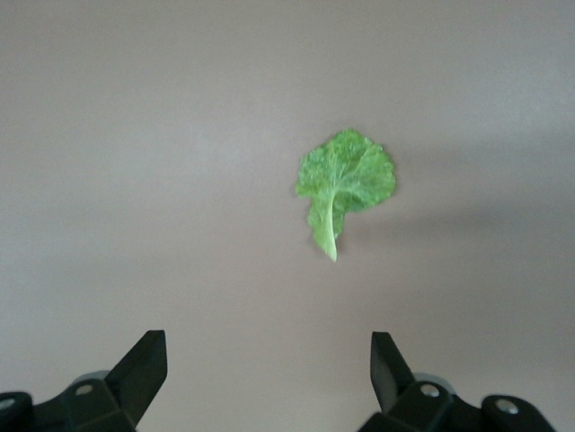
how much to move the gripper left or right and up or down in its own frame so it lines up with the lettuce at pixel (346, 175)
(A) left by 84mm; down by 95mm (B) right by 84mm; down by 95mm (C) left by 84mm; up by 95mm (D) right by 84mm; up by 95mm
D
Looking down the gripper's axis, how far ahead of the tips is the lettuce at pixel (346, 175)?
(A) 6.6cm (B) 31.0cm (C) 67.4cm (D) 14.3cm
B
